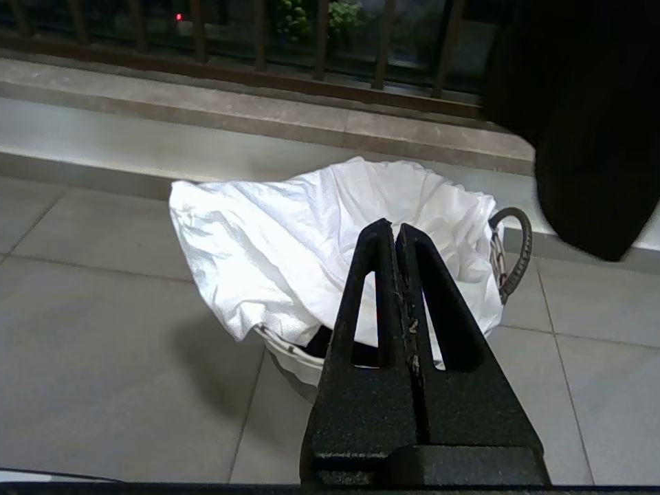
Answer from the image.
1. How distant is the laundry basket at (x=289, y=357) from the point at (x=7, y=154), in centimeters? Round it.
101 cm.
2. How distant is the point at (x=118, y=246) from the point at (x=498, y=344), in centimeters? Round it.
85 cm.
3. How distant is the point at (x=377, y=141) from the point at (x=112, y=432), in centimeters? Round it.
71 cm.
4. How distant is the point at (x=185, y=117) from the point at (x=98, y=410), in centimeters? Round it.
58 cm.
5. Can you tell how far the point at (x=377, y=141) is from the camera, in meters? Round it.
0.93 m.
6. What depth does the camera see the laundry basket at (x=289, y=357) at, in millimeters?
515 mm.
